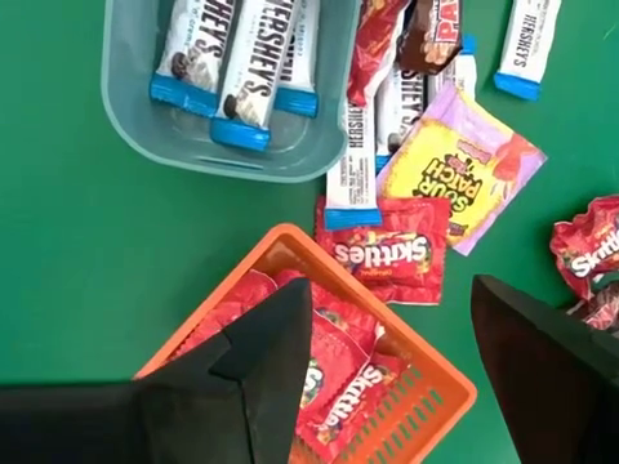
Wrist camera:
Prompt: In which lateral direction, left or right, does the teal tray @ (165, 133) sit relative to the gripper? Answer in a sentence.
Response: It's left for the teal tray.

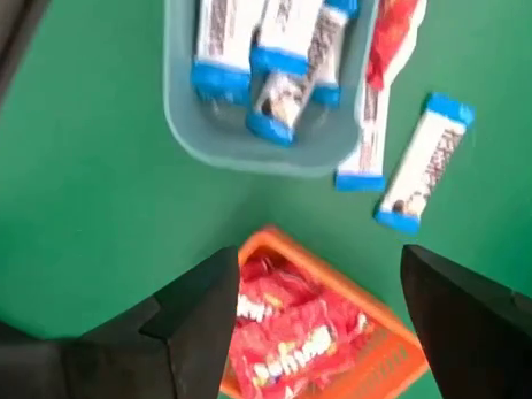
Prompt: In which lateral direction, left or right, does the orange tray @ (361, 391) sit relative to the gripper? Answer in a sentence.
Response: It's right for the orange tray @ (361, 391).

